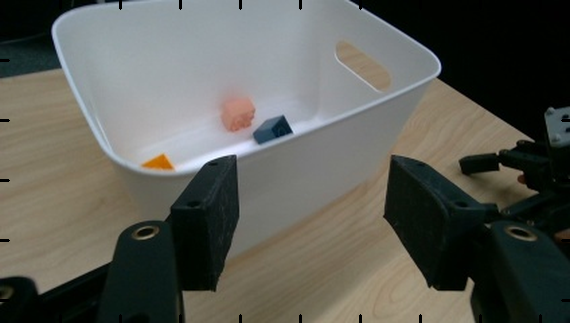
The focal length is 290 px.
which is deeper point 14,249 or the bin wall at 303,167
For point 14,249 versus the bin wall at 303,167, the deeper object is point 14,249.
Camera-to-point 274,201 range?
Point 274,201 is at a depth of 0.209 m.
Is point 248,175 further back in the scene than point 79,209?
No
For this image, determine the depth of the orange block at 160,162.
From the viewpoint of this photo, the orange block at 160,162 is 0.280 m away.
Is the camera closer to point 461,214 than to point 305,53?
Yes
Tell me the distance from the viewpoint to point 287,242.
The camera depth at point 287,242 is 0.276 m.
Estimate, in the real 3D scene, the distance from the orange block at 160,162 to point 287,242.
distance from the orange block at 160,162 to point 287,242 is roughly 0.144 m
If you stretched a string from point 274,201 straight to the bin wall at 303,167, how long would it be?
distance from point 274,201 to the bin wall at 303,167 is roughly 0.035 m
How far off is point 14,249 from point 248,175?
The 3D distance between point 248,175 and point 14,249 comes to 0.223 m.
